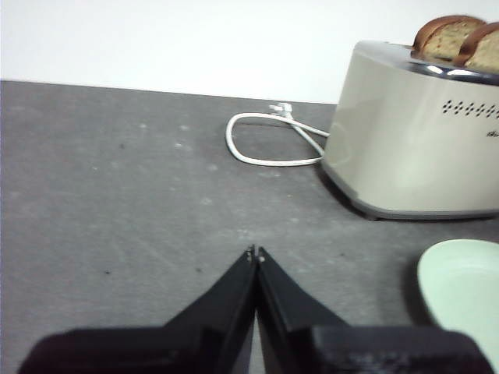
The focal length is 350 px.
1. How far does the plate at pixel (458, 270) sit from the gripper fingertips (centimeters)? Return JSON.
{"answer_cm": 29.7}
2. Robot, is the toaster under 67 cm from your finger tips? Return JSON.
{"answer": true}
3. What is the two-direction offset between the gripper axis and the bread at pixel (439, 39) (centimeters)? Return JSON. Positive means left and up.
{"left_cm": -20.4, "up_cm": 8.8}
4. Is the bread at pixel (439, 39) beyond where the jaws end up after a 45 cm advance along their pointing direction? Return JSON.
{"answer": false}
